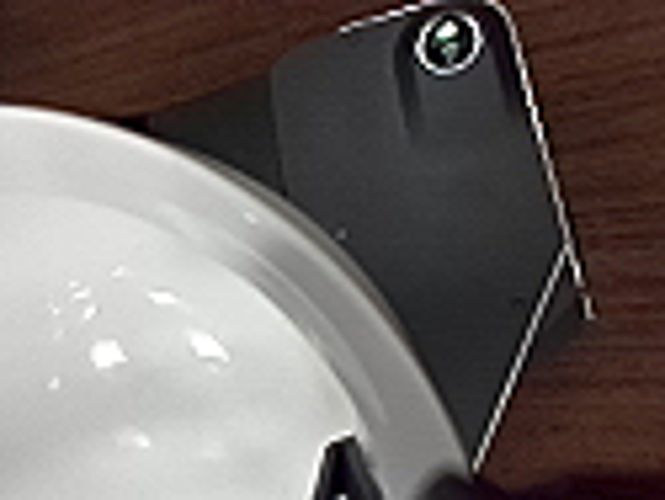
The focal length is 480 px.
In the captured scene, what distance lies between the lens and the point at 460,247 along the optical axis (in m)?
0.395

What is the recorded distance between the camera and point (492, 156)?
0.400 metres

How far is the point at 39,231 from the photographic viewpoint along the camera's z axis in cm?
15.1

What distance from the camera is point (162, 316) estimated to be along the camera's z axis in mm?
163

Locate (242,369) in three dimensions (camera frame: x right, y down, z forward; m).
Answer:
(-0.031, 0.041, 0.163)

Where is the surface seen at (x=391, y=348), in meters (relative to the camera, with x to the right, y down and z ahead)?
(0.016, 0.027, 0.133)

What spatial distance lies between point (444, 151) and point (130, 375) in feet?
1.060

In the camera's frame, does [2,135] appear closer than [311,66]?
Yes

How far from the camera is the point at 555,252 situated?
37.4 centimetres

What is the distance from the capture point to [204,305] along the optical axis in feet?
0.526

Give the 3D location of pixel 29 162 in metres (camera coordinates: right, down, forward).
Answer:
(-0.087, -0.025, 0.135)

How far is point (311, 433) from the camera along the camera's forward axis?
0.160 metres

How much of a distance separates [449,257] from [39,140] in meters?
0.322

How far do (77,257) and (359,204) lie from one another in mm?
297

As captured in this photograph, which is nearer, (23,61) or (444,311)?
(444,311)

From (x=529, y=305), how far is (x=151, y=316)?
29.6 centimetres

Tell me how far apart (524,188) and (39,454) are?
1.182 ft

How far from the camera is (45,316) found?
162 millimetres

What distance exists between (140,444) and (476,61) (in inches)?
15.17

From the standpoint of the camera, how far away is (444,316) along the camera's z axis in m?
0.388

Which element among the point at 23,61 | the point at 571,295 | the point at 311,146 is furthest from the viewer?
the point at 23,61

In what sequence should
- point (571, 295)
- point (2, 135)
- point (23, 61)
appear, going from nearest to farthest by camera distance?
point (2, 135) → point (571, 295) → point (23, 61)

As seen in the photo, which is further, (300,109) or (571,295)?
(300,109)
